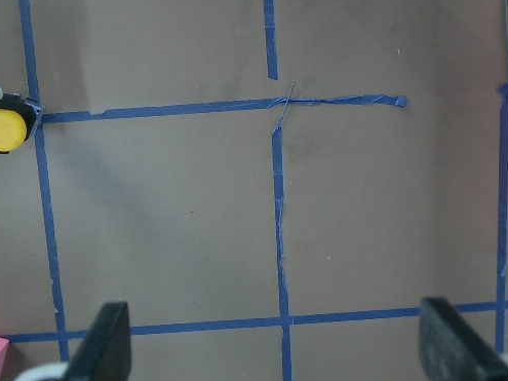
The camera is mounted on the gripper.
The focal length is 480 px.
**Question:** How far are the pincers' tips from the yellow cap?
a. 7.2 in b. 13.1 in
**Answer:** b

